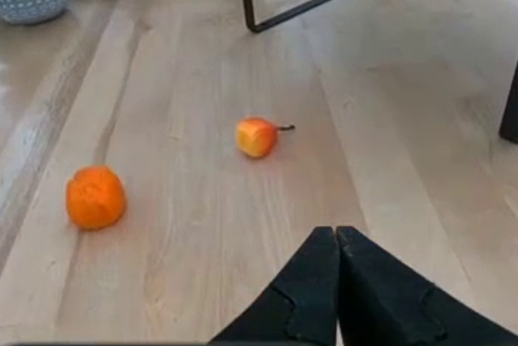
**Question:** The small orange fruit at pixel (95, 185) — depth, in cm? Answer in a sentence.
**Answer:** From the lens, the small orange fruit at pixel (95, 185) is about 31.3 cm away.

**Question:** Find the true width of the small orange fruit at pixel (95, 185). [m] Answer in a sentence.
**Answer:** To fit around the small orange fruit at pixel (95, 185), the fingers should spread 0.036 m.

